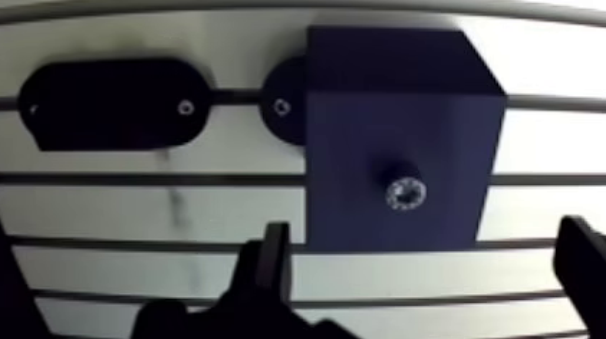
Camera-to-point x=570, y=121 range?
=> 0.275 m
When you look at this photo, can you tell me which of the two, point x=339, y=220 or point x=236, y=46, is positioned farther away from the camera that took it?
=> point x=236, y=46
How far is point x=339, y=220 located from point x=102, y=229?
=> 0.169 m
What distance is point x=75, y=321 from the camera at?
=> 0.371 m
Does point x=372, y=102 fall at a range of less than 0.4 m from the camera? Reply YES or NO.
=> YES
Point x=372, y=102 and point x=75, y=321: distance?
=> 0.294 m
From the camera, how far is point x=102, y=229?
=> 0.320 m
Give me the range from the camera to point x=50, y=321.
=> 0.373 m
